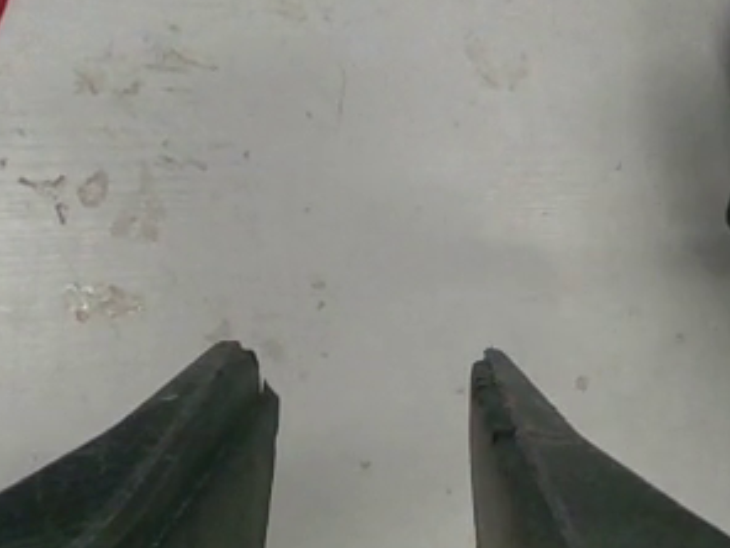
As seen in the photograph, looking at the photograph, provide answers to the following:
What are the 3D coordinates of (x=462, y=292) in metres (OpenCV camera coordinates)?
(0.032, 0.006, 0.347)

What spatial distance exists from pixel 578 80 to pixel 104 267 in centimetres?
17.4

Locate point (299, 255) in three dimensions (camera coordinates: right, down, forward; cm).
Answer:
(-2.0, -0.6, 32.9)

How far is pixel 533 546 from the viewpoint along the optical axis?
79 mm

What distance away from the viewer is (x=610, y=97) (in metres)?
0.373

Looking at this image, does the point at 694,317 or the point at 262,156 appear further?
the point at 694,317

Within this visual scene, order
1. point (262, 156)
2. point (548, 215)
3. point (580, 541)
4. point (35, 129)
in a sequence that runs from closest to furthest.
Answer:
point (580, 541) < point (35, 129) < point (262, 156) < point (548, 215)

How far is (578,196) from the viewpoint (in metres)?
0.365

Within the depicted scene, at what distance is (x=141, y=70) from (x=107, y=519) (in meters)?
0.250

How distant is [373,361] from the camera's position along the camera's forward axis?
33.4 cm

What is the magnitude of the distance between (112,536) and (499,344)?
27.5 cm

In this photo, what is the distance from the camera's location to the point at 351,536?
0.327m

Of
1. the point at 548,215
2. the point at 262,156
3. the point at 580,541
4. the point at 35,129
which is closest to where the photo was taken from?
the point at 580,541

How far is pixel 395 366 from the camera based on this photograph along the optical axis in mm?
337

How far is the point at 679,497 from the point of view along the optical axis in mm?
368

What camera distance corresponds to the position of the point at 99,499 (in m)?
0.090

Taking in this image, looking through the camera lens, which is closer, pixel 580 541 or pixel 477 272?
pixel 580 541

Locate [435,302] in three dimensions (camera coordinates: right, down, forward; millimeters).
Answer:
(23, 9, 343)

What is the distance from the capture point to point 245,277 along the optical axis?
1.059 feet

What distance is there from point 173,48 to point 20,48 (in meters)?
0.044

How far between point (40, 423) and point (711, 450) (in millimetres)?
226

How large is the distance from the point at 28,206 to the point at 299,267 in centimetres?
8.1
